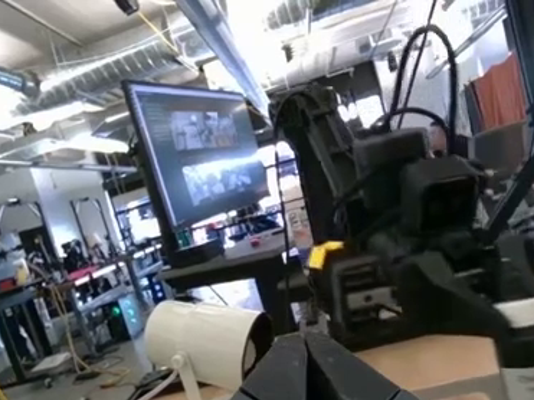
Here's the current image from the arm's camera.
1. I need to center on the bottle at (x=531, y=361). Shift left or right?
right
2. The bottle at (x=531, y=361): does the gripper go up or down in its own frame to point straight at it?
down
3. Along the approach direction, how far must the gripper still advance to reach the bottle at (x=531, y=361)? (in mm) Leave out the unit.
129
